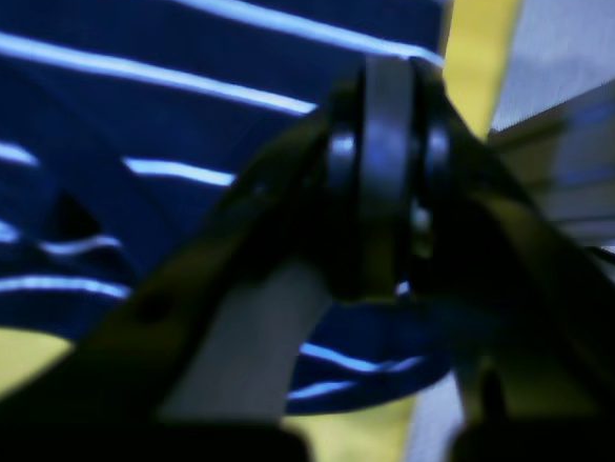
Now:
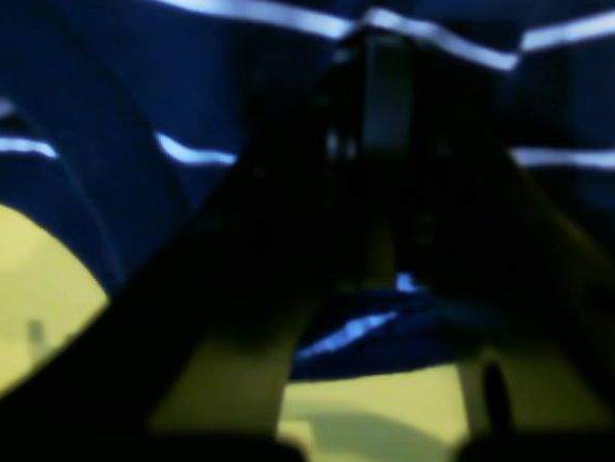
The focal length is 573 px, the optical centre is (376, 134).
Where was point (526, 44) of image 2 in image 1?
hidden
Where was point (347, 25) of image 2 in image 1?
hidden
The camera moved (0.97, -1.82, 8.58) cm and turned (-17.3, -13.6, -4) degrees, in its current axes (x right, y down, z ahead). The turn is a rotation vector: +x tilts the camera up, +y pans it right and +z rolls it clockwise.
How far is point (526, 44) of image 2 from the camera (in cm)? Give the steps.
Same point in image 1: hidden, so can't triangulate
Estimated depth ≈ 11.3 cm
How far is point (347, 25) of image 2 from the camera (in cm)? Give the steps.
Same point in image 1: hidden, so can't triangulate
Estimated depth ≈ 10.9 cm
